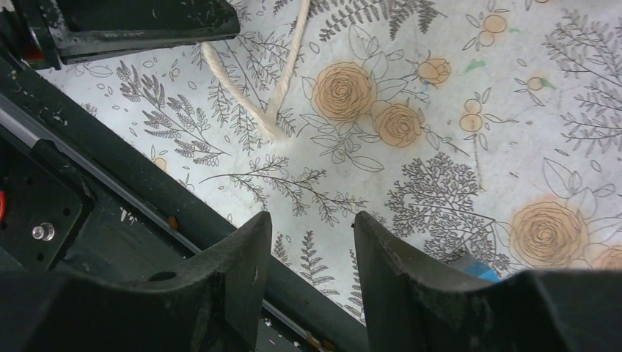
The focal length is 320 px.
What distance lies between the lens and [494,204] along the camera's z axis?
186 mm

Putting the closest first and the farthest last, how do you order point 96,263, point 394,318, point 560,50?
point 394,318, point 560,50, point 96,263

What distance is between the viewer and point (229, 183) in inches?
8.50

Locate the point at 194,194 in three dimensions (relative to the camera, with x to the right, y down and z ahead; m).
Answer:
(-0.083, 0.010, 0.220)

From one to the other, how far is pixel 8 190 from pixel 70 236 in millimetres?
63

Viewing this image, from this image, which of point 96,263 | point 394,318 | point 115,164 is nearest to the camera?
point 394,318

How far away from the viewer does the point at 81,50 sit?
0.12 metres

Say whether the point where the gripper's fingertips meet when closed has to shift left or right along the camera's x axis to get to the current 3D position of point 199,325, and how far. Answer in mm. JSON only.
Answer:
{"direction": "left", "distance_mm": 21}

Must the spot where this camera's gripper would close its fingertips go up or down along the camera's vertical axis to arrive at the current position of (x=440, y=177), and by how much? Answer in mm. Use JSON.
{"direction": "up", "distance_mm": 20}

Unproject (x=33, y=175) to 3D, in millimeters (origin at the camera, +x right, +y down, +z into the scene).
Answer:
(-210, -3, 235)

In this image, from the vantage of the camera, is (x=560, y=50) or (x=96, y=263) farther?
(x=96, y=263)

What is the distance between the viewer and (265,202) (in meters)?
0.21

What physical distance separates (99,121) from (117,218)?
0.08 m

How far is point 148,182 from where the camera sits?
0.808 ft

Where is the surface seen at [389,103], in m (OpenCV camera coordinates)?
(0.047, -0.048, 0.199)

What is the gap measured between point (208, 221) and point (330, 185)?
9.5cm

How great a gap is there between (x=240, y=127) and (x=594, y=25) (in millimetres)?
220

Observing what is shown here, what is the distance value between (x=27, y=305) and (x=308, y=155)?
0.18 meters

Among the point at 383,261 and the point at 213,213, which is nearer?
the point at 383,261

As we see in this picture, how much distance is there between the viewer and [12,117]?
0.25m

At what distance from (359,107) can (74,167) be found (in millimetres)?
217

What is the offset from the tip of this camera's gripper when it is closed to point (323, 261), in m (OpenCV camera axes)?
(0.007, 0.034, 0.054)

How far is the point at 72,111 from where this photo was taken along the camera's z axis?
0.855ft

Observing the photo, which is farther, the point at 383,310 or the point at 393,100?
the point at 393,100

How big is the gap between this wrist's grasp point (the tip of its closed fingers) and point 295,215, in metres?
0.06

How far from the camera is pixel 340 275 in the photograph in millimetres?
201

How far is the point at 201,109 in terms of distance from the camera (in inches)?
8.70
